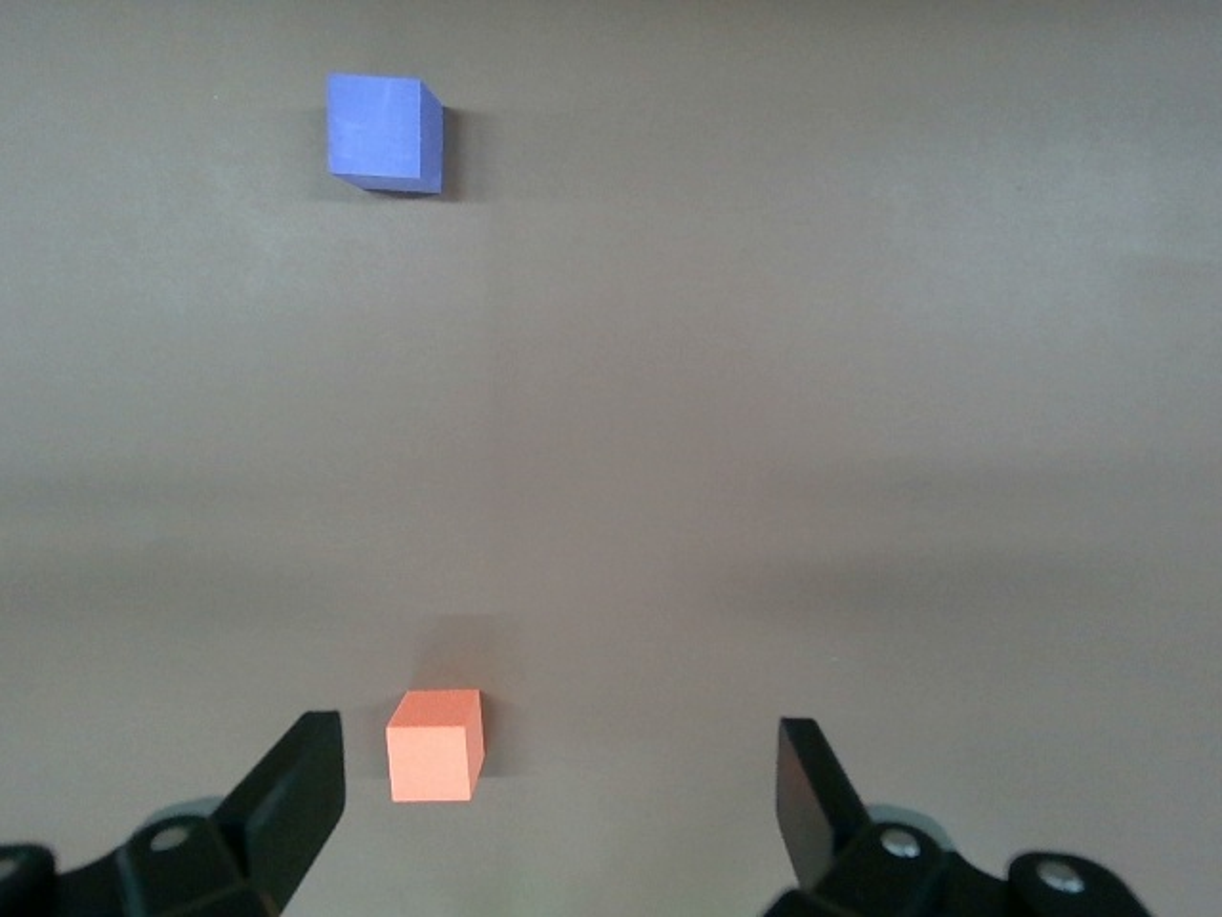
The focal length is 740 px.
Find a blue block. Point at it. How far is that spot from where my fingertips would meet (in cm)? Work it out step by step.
Where the fingertips would meet: at (567, 730), depth ≈ 16.4 cm
Blue block: at (384, 119), depth ≈ 46.7 cm
Forward = object depth - fingertip depth = 46.7 - 16.4 = 30.3 cm
Right of the fingertips ≈ -13.6 cm
Down from the fingertips ≈ -27.7 cm
Total distance = sqrt(forward^2 + right^2 + down^2) = sqrt(30.3^2 + (-13.6)^2 + (-27.7)^2) = 43.2 cm
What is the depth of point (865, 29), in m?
0.51
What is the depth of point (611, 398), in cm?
56.0
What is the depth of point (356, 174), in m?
0.47
